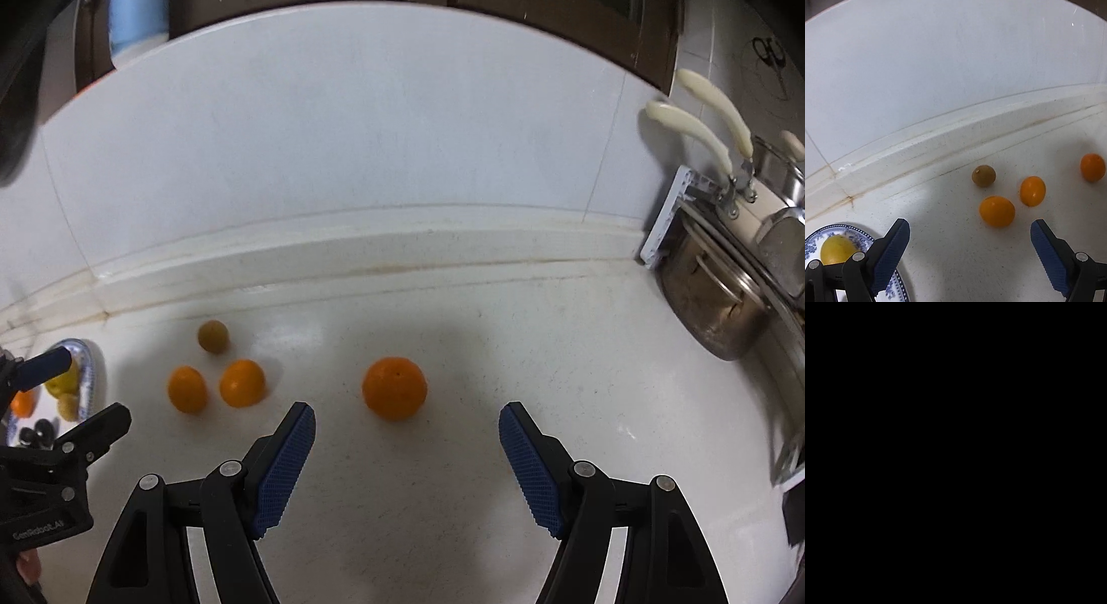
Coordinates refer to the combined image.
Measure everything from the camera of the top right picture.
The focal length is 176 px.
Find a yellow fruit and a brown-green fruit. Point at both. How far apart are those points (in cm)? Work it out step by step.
Yellow fruit: at (836, 249), depth ≈ 12.3 cm
Brown-green fruit: at (983, 175), depth ≈ 20.2 cm
Gap in the image plane ≈ 16.3 cm
Depth gap = 20.2 - 12.3 = 7.9 cm
Total distance = √(gap in the image plane² + depth gap²) = √(16.3² + 7.9²) = 18.1 cm
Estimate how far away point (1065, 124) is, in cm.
29.8
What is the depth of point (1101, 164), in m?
0.185
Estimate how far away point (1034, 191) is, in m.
0.176
